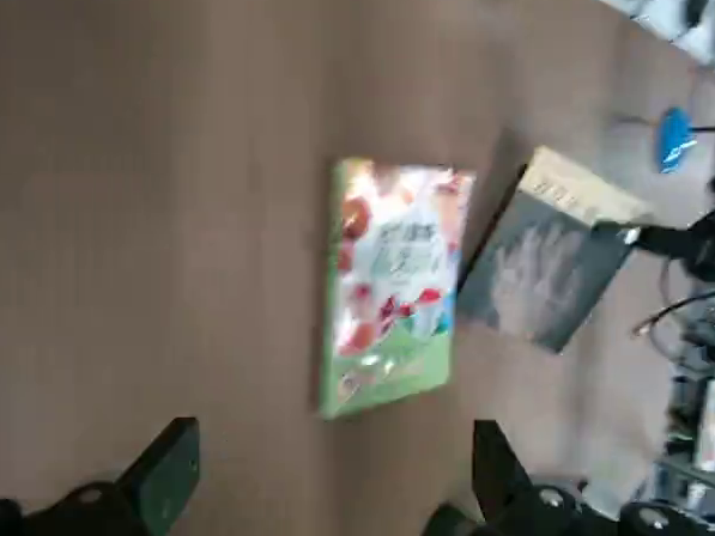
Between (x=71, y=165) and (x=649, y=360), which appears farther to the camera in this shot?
(x=649, y=360)

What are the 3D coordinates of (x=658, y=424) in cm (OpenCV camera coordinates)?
(91.4, 47.5, 138.0)

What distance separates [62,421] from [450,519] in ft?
1.654

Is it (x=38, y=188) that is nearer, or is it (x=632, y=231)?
(x=38, y=188)

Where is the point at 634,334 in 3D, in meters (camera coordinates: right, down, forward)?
(0.638, 0.153, 1.054)

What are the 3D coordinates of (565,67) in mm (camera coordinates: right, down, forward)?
(285, -275, 632)

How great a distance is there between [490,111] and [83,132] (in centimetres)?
42.3

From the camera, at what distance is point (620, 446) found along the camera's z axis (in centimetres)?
115.6

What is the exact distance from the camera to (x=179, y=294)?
1.091 feet

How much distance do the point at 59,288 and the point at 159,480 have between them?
0.219 meters

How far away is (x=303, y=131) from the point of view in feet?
1.238

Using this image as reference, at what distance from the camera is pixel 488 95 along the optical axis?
53.0 cm

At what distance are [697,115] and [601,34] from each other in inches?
22.55

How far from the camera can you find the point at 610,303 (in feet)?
2.986

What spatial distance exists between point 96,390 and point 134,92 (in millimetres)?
194

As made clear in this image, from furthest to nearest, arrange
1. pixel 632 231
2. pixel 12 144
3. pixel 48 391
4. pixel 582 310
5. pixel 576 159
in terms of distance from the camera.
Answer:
pixel 576 159 → pixel 582 310 → pixel 632 231 → pixel 48 391 → pixel 12 144

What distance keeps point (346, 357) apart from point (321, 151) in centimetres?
18.9

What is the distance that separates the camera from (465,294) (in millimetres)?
568

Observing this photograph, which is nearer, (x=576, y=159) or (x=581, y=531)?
(x=581, y=531)

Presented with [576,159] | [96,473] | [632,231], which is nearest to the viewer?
[96,473]

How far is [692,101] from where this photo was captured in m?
1.021

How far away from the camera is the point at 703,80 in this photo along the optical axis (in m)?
1.045

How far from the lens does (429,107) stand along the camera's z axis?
18.47 inches
